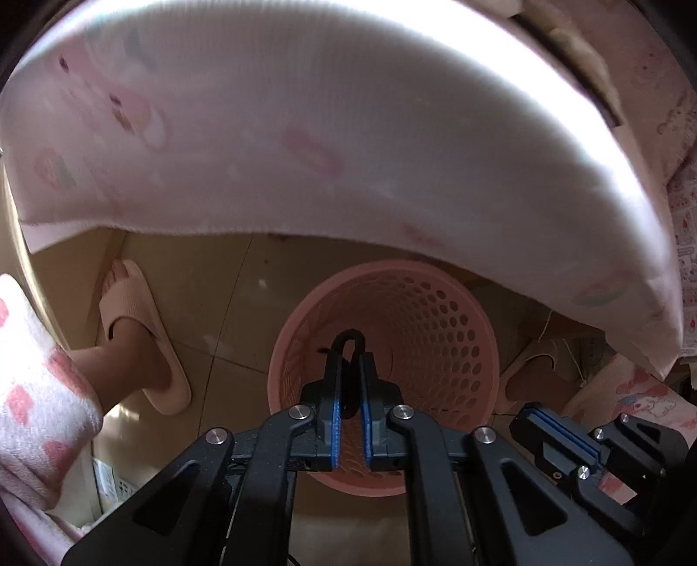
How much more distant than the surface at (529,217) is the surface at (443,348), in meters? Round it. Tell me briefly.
About 0.29 metres.
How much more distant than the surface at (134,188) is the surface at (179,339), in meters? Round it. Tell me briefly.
About 0.30 metres.
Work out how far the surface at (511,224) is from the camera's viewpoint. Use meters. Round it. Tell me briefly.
About 0.06 metres.
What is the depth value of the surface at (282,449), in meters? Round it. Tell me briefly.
That's 0.06 metres.
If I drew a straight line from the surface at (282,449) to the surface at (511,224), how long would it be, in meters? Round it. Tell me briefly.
Roughly 0.09 metres in a straight line.
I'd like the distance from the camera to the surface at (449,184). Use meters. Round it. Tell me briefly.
Roughly 0.06 metres from the viewpoint.
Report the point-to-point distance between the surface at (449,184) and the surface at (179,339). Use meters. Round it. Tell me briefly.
That's roughly 0.46 metres.
